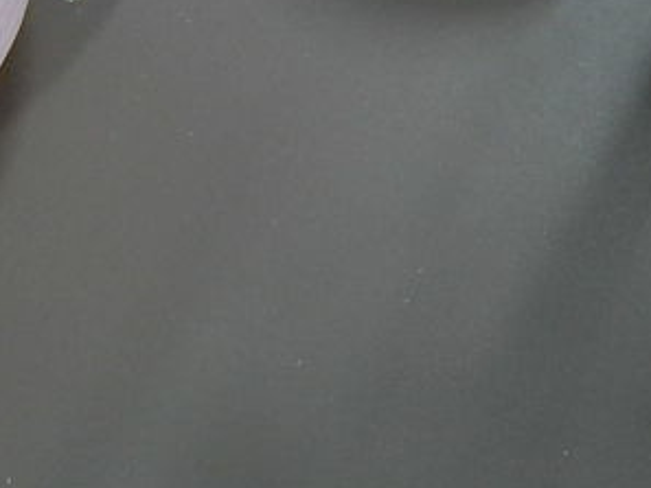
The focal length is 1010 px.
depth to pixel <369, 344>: 36 cm
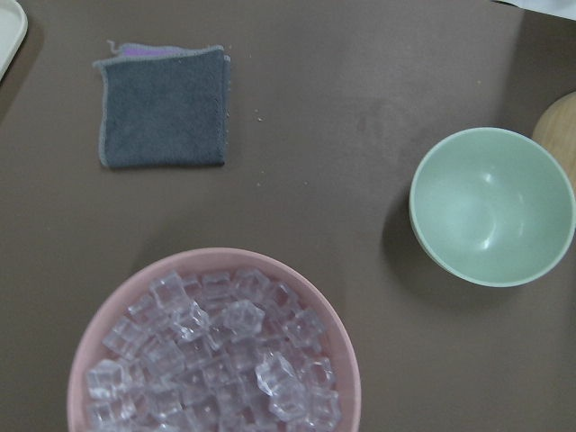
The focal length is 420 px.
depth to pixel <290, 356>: 33 cm
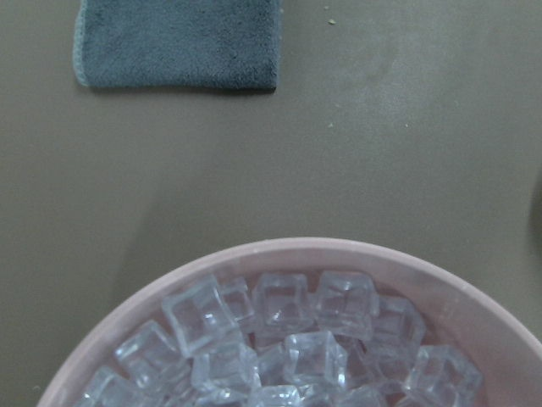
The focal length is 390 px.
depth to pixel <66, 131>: 24 cm
